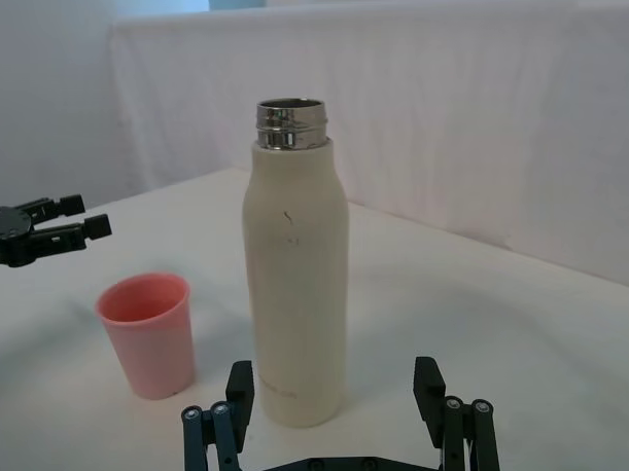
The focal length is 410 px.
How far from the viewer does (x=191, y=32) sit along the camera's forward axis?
767mm

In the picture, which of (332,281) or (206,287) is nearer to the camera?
(332,281)

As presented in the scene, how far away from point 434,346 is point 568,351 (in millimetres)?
121

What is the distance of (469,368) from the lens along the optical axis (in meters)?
0.35

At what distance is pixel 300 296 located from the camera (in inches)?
9.61

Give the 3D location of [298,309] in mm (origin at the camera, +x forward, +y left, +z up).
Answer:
(248, 10, -45)

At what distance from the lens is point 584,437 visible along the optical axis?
28.4cm

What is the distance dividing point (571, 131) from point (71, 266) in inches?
24.15

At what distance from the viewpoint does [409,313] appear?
0.42 metres

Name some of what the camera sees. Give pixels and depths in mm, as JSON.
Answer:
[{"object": "cup lid", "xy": [147, 331], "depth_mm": 285}, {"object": "thermos", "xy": [294, 285], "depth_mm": 240}]

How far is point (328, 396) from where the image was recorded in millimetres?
291

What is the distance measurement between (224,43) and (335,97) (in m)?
0.26

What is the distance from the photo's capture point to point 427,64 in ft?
1.68

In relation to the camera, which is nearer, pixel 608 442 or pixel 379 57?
pixel 608 442

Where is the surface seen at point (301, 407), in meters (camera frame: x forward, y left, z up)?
(0.286, 0.009, -0.123)

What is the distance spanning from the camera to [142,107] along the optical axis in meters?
0.97

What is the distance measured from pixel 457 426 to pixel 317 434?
175mm

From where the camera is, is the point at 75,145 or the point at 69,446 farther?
the point at 75,145
